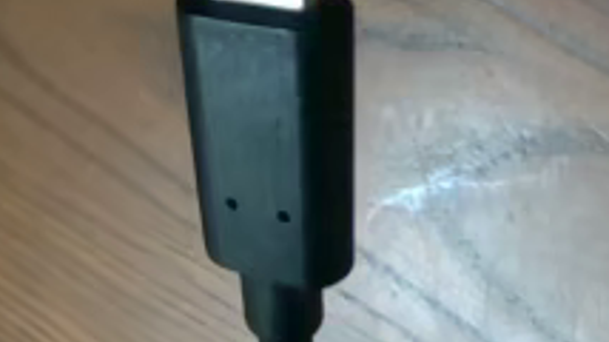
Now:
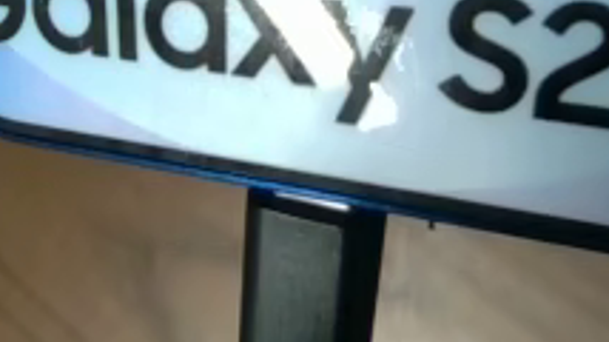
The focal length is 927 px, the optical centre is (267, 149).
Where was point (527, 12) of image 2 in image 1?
out of view
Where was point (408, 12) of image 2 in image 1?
out of view
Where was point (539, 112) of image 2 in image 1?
moved
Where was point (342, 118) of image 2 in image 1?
moved
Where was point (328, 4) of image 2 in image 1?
out of view
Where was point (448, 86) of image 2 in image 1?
moved
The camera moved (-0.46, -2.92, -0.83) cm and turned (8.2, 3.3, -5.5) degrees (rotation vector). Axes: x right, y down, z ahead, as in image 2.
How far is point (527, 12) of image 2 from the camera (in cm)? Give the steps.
Match in image 1: out of view, so can't triangulate
Depth ≈ 6.4 cm
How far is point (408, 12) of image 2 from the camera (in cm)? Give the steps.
Match in image 1: out of view, so can't triangulate
Depth ≈ 6.7 cm
